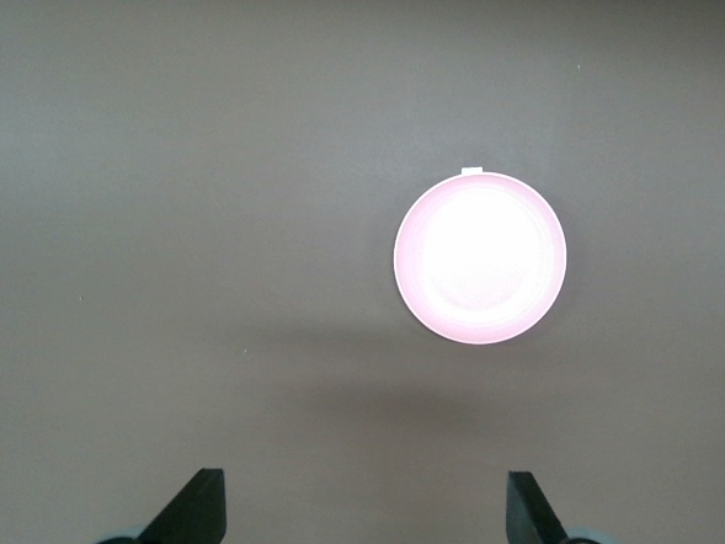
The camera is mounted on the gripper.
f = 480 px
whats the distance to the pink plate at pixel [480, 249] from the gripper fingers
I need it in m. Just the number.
0.43

